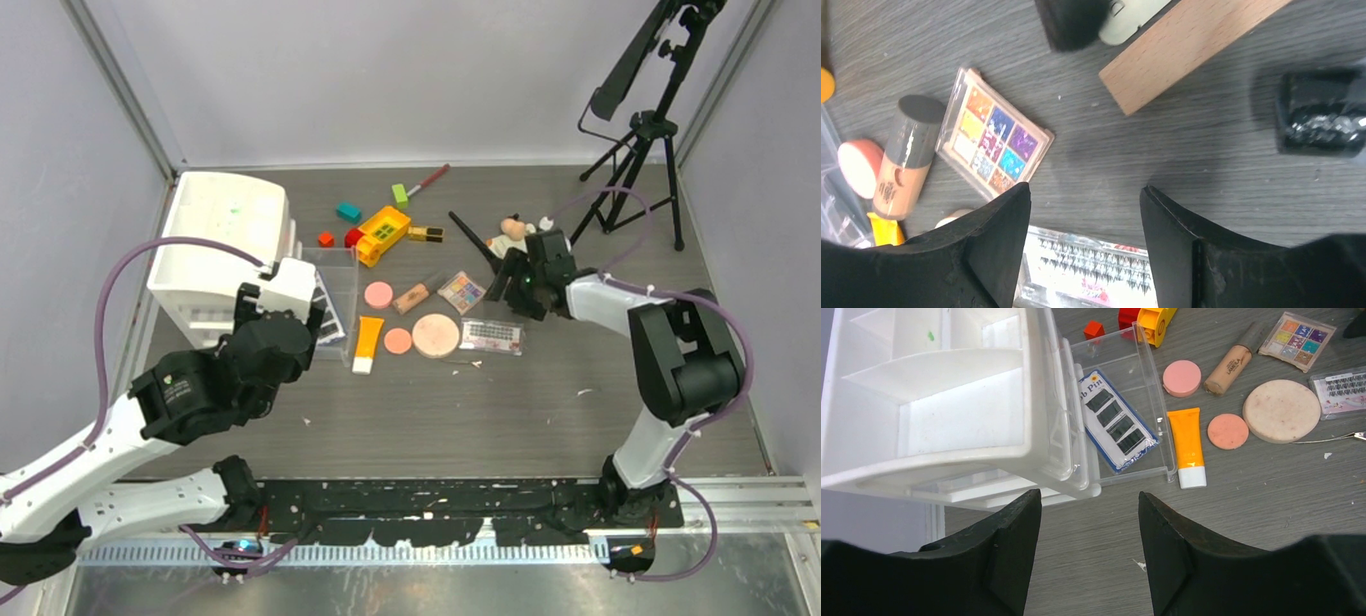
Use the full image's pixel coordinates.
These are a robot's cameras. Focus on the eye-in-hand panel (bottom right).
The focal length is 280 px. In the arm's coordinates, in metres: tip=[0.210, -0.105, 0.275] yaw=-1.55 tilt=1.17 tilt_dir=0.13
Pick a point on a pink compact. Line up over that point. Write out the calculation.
Pink compact: at (1182, 377)
Spot straight below the gripper: (1135, 527)
Error right in the image ≈ 0.080 m
Error up in the image ≈ 0.216 m
Image right, in the arm's axes = (cos(yaw), sin(yaw)) = (cos(-1.55), sin(-1.55)) = (0.021, -1.000)
Image up, in the arm's axes = (-sin(yaw), cos(yaw)) = (1.000, 0.021)
Move = error right * image right + error up * image up = 0.080 * (0.021, -1.000) + 0.216 * (1.000, 0.021) = (0.218, -0.075) m
Target = tip + move = (0.210, -0.105) + (0.218, -0.075) = (0.428, -0.180) m
Length of the move = sqrt(0.218^2 + (-0.075)^2) = 0.231 m
Lined up before moving (within 0.02 m)? 0.231 >= 0.02, so no
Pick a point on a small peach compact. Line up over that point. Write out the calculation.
Small peach compact: at (1228, 430)
Spot straight below the gripper: (1135, 527)
Error right in the image ≈ 0.136 m
Error up in the image ≈ 0.129 m
Image right, in the arm's axes = (cos(yaw), sin(yaw)) = (cos(-1.55), sin(-1.55)) = (0.021, -1.000)
Image up, in the arm's axes = (-sin(yaw), cos(yaw)) = (1.000, 0.021)
Move = error right * image right + error up * image up = 0.136 * (0.021, -1.000) + 0.129 * (1.000, 0.021) = (0.132, -0.133) m
Target = tip + move = (0.210, -0.105) + (0.132, -0.133) = (0.342, -0.238) m
Length of the move = sqrt(0.132^2 + (-0.133)^2) = 0.187 m
Lined up before moving (within 0.02 m)? 0.187 >= 0.02, so no
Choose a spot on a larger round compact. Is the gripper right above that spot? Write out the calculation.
Larger round compact: at (1281, 410)
Spot straight below the gripper: (1135, 527)
Error right in the image ≈ 0.203 m
Error up in the image ≈ 0.148 m
Image right, in the arm's axes = (cos(yaw), sin(yaw)) = (cos(-1.55), sin(-1.55)) = (0.021, -1.000)
Image up, in the arm's axes = (-sin(yaw), cos(yaw)) = (1.000, 0.021)
Move = error right * image right + error up * image up = 0.203 * (0.021, -1.000) + 0.148 * (1.000, 0.021) = (0.152, -0.200) m
Target = tip + move = (0.210, -0.105) + (0.152, -0.200) = (0.362, -0.305) m
Length of the move = sqrt(0.152^2 + (-0.200)^2) = 0.251 m
Lined up (within 0.02 m)? 0.251 >= 0.02, so no
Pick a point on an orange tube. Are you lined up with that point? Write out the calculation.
Orange tube: at (1187, 445)
Spot straight below the gripper: (1135, 527)
Error right in the image ≈ 0.078 m
Error up in the image ≈ 0.108 m
Image right, in the arm's axes = (cos(yaw), sin(yaw)) = (cos(-1.55), sin(-1.55)) = (0.021, -1.000)
Image up, in the arm's axes = (-sin(yaw), cos(yaw)) = (1.000, 0.021)
Move = error right * image right + error up * image up = 0.078 * (0.021, -1.000) + 0.108 * (1.000, 0.021) = (0.110, -0.076) m
Target = tip + move = (0.210, -0.105) + (0.110, -0.076) = (0.320, -0.181) m
Length of the move = sqrt(0.110^2 + (-0.076)^2) = 0.134 m
Lined up (within 0.02 m)? 0.134 >= 0.02, so no
